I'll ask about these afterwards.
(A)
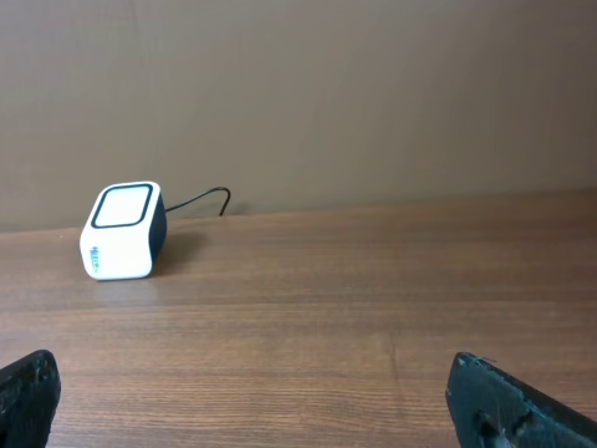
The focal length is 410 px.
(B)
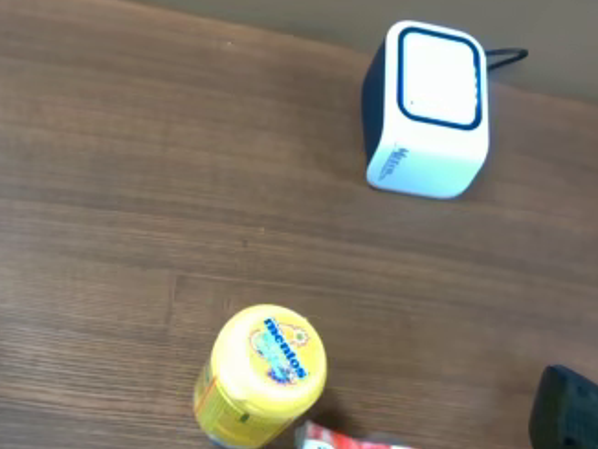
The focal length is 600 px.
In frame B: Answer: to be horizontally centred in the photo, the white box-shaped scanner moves left.
